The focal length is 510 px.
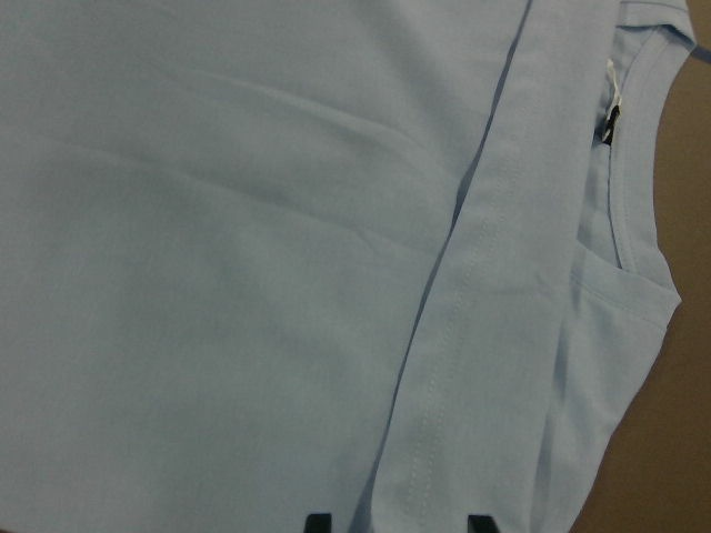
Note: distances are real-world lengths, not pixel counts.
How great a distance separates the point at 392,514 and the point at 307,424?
4.6cm

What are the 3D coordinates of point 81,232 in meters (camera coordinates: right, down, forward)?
(-0.109, -0.013, 0.204)

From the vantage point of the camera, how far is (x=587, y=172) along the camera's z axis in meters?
0.26

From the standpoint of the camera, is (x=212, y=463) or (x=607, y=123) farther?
(x=607, y=123)

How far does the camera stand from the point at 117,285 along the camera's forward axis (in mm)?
200

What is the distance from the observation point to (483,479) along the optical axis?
200 mm

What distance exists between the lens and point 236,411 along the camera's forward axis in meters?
0.19

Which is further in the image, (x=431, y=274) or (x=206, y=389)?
(x=431, y=274)

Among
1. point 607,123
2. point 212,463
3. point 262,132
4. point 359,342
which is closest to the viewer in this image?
point 212,463

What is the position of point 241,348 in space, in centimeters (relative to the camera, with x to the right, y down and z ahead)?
(-4.5, 3.3, 20.0)

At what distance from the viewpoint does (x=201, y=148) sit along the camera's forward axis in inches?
8.81

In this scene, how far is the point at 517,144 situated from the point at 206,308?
165mm

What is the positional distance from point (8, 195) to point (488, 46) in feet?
0.77

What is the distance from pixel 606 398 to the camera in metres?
0.22

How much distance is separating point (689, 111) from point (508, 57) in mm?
107

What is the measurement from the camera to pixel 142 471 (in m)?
0.18

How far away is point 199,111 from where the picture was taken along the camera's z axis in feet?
0.75

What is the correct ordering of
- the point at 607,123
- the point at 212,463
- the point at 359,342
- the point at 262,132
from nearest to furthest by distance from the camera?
1. the point at 212,463
2. the point at 359,342
3. the point at 262,132
4. the point at 607,123

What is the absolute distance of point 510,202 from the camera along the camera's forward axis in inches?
9.50

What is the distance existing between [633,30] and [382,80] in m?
0.16

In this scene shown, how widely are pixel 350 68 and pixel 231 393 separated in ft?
0.53

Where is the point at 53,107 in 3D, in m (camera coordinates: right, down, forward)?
(-0.129, -0.067, 0.218)

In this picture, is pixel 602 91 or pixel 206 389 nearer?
pixel 206 389
